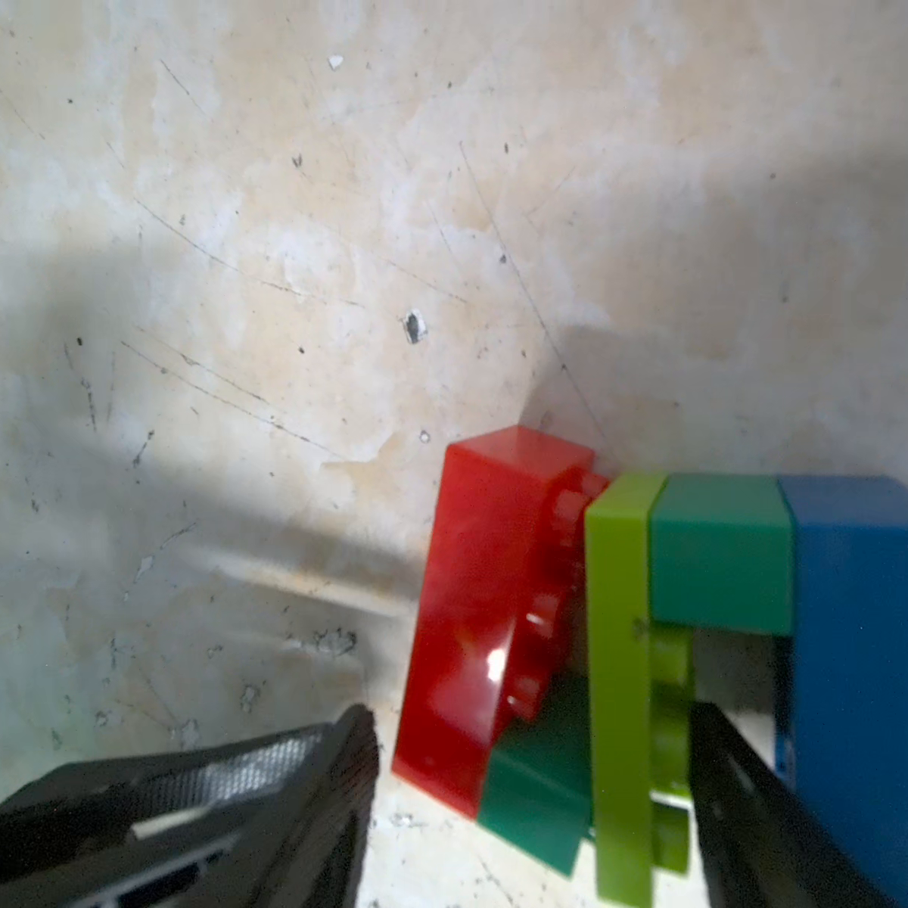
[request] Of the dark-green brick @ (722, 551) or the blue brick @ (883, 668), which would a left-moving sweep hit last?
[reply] The dark-green brick
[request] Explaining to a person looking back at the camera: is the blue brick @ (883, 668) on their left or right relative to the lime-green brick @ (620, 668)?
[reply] Left
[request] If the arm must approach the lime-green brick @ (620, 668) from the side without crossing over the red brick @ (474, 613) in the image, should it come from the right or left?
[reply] Right
